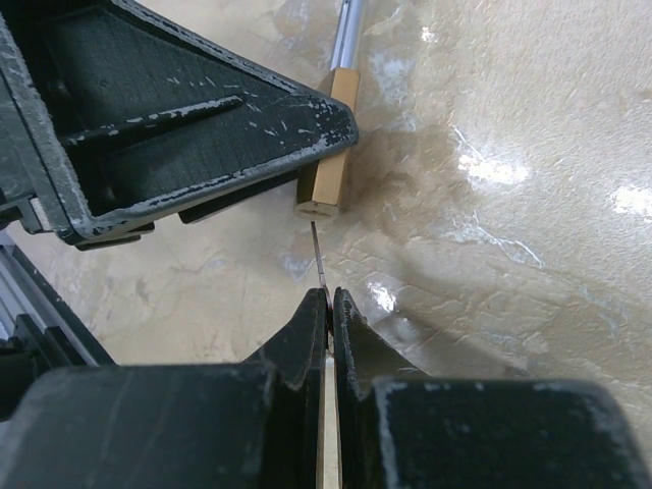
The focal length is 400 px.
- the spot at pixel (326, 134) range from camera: 5 inches
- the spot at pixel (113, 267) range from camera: 13 inches
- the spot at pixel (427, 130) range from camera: 6 inches
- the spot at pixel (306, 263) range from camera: 8 inches
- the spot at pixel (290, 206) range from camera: 8 inches
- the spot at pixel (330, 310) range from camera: 5 inches
